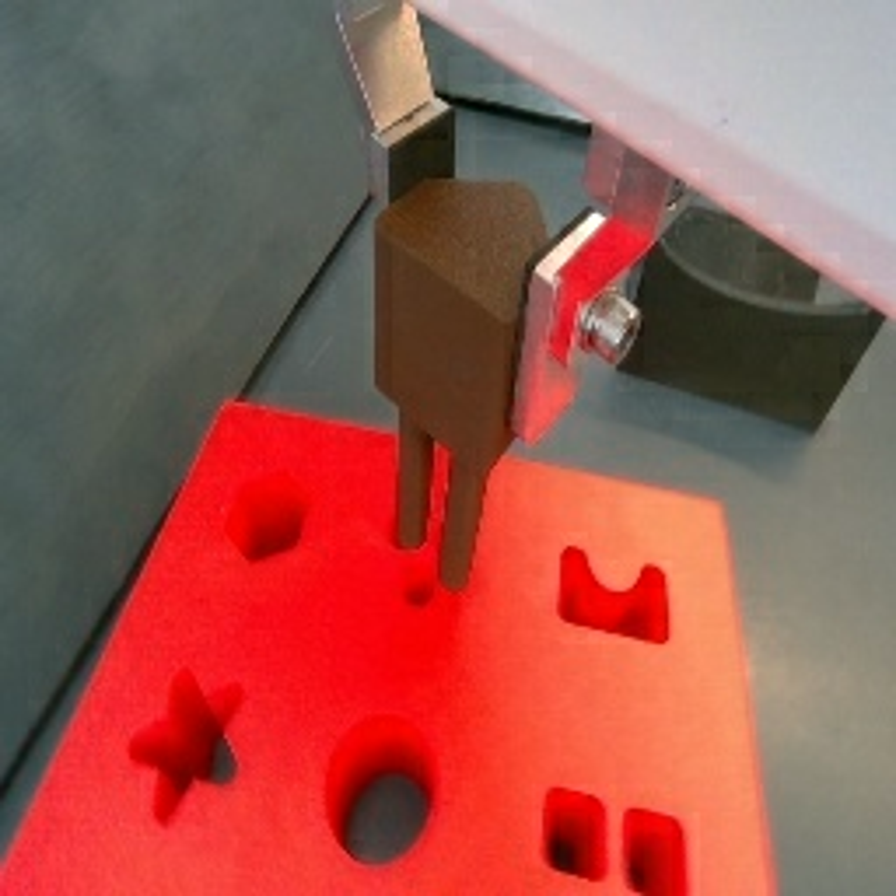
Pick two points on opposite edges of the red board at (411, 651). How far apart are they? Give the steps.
Real size ≈ 23.4 cm
Edge pixels: (106, 651), (740, 651)
Apparent size = 740 - 106 = 634 px
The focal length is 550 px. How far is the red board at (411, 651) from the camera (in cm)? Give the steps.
Distance from the camera = focal length * real size / apparent size = 550 * 23.4 / 634 = 20.3 cm
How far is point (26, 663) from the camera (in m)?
0.230
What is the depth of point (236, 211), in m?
0.341
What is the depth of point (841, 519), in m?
0.293
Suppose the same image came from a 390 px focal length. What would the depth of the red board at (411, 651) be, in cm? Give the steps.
Distance from the camera = focal length * real size / apparent size = 390 * 23.4 / 634 = 14.4 cm
